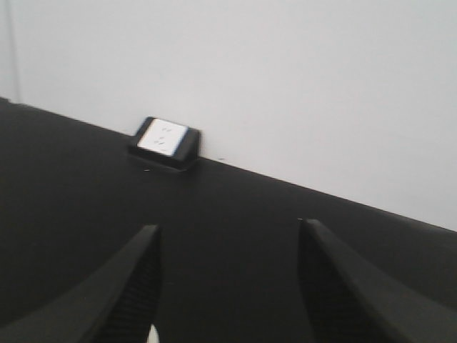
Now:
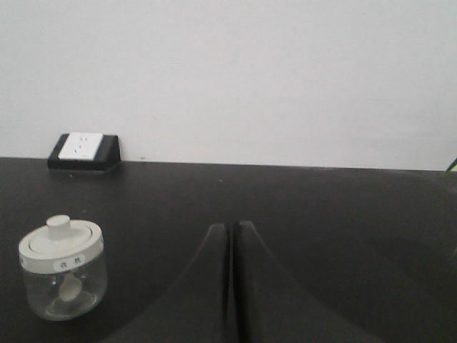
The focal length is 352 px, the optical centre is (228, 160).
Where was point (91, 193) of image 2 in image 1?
[164, 204]
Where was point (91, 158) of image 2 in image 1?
[170, 154]
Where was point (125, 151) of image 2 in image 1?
[205, 146]
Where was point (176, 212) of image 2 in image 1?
[247, 263]
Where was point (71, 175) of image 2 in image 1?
[147, 169]
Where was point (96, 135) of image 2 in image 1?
[179, 127]
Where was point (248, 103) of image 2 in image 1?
[356, 131]
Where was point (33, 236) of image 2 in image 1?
hidden
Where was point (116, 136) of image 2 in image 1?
[198, 132]
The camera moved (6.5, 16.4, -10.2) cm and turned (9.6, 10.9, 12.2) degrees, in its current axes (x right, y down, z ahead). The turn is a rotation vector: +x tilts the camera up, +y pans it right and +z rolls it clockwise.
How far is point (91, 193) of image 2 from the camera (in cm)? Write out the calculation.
In image 1: (164, 204)
Lens distortion: small
Corrected for the turn = (164, 204) rotated by (-9.6, -10.9, -12.2) degrees = (106, 291)
Disparity in y = 291 − 193 = 98 px
Pixels from centre = 291 − 160 = 131 px
Depth = (focal length × move down − pixels from centre × move ahead) / disparity = (352 × 16.4 − 131 × (-10.2)) / 98 = (5772.8 − (-1336.2)) / 98 = 7109 / 98 = 72.5 cm
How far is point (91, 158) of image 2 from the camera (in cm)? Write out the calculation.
In image 1: (170, 154)
Lens distortion: small
Corrected for the turn = (170, 154) rotated by (-9.6, -10.9, -12.2) degrees = (104, 235)
Disparity in y = 235 − 158 = 77 px
Pixels from centre = 235 − 160 = 75 px
Depth = (focal length × move down − pixels from centre × move ahead) / disparity = (352 × 16.4 − 75 × (-10.2)) / 77 = (5772.8 − (-765)) / 77 = 6537.8 / 77 = 84.9 cm
